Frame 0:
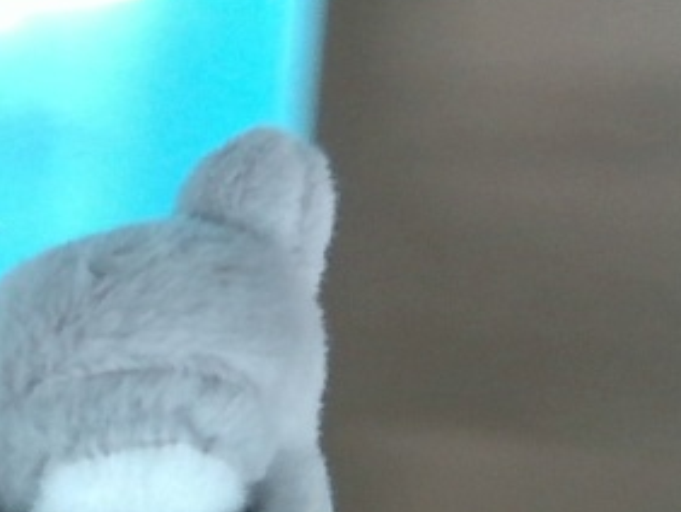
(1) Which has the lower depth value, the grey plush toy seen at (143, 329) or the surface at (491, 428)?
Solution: grey plush toy seen at (143, 329)
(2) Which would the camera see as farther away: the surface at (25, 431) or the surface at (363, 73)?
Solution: surface at (363, 73)
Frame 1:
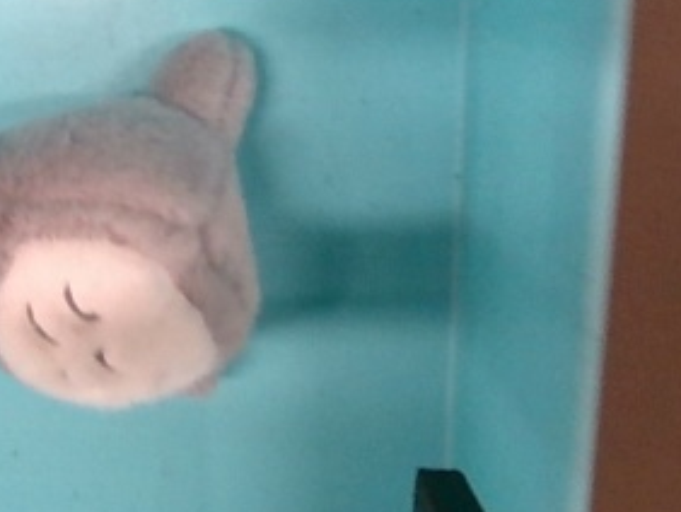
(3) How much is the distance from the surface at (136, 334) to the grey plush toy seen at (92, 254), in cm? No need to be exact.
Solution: 2
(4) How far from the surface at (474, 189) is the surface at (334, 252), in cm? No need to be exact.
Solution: 5
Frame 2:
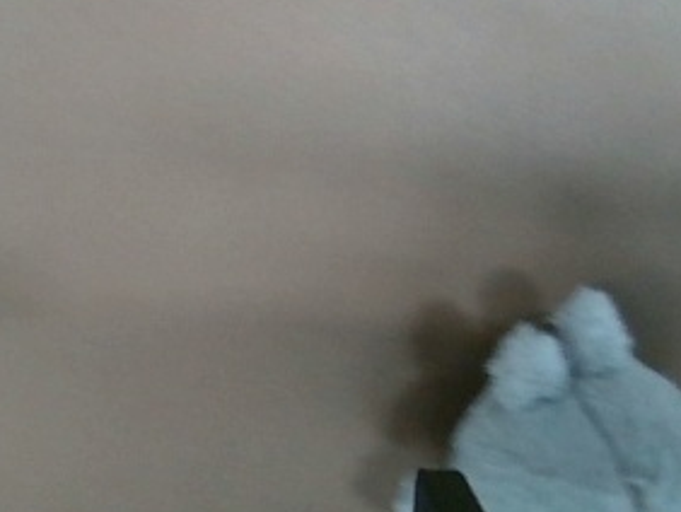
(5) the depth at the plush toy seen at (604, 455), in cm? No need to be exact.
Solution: 31
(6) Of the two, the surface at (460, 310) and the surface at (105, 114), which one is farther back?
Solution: surface at (460, 310)
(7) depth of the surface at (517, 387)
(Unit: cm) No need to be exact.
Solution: 32
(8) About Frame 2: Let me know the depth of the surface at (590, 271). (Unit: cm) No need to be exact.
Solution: 35
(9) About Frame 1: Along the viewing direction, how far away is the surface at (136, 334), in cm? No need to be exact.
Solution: 22
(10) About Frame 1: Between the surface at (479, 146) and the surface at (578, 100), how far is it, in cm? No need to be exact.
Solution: 7
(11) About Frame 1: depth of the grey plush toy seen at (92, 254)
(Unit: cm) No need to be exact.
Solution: 21
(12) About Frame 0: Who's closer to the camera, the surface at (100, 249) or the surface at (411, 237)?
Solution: surface at (100, 249)
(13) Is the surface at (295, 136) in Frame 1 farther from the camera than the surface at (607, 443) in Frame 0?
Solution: No
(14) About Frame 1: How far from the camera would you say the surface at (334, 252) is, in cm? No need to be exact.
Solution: 30
